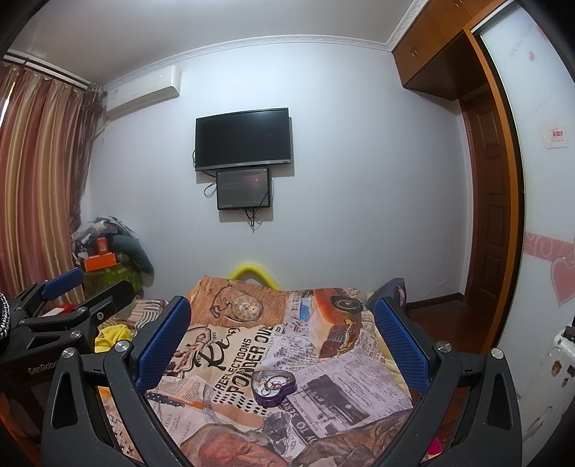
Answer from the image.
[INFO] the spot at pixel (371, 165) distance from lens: 1.6 metres
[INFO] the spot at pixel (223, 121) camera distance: 1.5 metres
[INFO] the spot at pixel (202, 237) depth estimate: 1.7 metres
